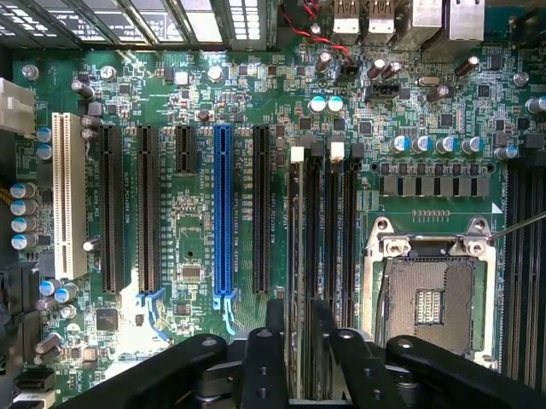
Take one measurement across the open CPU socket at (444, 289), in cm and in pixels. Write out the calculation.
Actual size: about 7.6 cm
Edges: (363, 286), (494, 291)
Apparent size = sqrt((494 - 363)^2 + (291 - 286)^2) = 131 px
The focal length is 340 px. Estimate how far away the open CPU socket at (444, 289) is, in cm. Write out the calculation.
Distance from the camera = focal length * actual size / apparent size = 340 * 7.6 / 131 = 19.7 cm
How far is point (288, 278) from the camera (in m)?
0.19
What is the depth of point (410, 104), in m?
0.19
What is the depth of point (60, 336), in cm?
18.8
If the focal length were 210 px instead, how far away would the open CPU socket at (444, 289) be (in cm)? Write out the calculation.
Distance from the camera = focal length * actual size / apparent size = 210 * 7.6 / 131 = 12.2 cm
